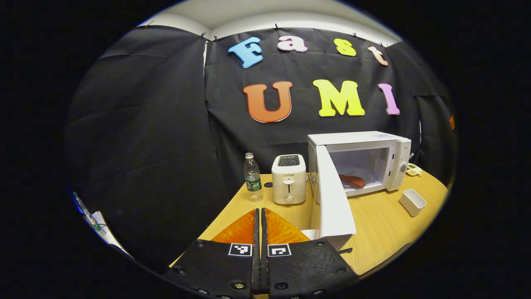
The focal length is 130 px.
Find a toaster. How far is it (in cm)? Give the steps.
Pixel: (288, 169)
Endpoints: (272, 180), (306, 178)
Size in pixels = √((306 - 272)² + (180 - 178)²) = 34 px
Actual size ≈ 11.1 cm
Distance = focal length · actual size / size in pixels = 130 · 11.1 / 34 = 42.4 cm
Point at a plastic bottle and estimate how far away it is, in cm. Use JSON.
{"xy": [251, 171], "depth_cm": 46.3}
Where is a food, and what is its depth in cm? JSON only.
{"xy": [356, 182], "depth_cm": 40.2}
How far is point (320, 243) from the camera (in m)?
0.062
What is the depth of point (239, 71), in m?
0.733
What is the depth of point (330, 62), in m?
0.645
